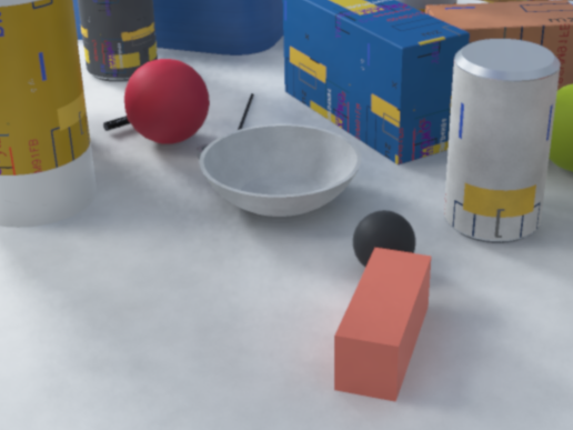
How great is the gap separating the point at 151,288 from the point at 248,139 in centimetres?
16.8

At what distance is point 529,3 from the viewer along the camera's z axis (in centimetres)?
84.4

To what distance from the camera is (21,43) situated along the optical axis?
0.622 meters

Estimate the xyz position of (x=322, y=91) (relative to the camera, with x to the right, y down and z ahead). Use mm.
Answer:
(30, -103, 821)

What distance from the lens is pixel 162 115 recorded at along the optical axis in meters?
0.752

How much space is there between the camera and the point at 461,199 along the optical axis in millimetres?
647

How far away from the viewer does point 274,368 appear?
547mm

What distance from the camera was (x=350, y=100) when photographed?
78.7cm

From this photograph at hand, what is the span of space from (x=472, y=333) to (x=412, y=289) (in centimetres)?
5.2

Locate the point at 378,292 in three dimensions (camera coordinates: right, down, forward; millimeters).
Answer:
(50, 43, 544)

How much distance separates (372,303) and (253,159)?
233mm

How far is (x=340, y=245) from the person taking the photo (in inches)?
25.83

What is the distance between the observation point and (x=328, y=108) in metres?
0.821

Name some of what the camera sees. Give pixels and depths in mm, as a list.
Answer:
- block (382,325): 518 mm
- ball (167,101): 750 mm
